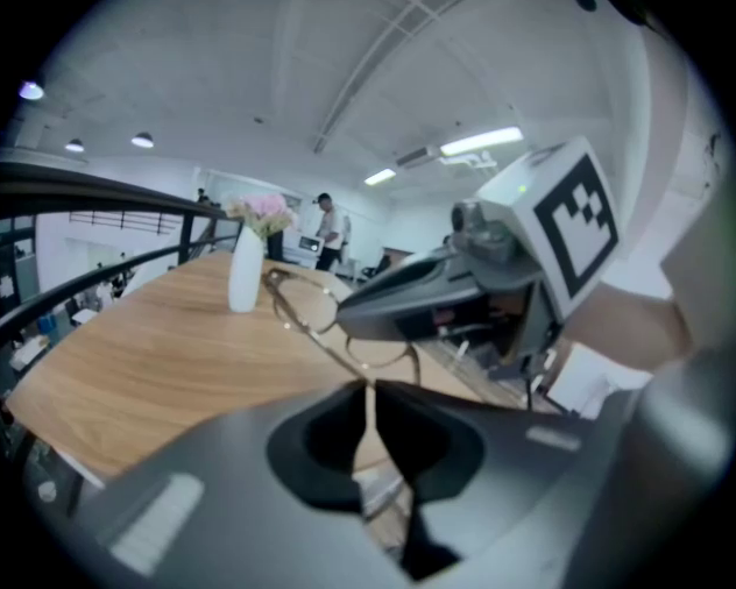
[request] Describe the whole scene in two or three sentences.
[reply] A fisheye view shows a gripper at a wooden table, holding a pair of glasses, with a second gripper carrying a black-and-white marker cube beside it. A white vase of pink flowers stands on the table. Behind it is a bright indoor space with a dark railing, ceiling lights and a person standing in the background.
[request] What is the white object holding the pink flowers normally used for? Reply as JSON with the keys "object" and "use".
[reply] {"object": "vase", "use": "holding and displaying flowers"}
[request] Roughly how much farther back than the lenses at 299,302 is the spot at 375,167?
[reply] 361 centimeters
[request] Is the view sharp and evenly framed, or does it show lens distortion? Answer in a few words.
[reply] Strong fisheye distortion, slightly soft focus
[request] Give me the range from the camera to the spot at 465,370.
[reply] 202 centimeters
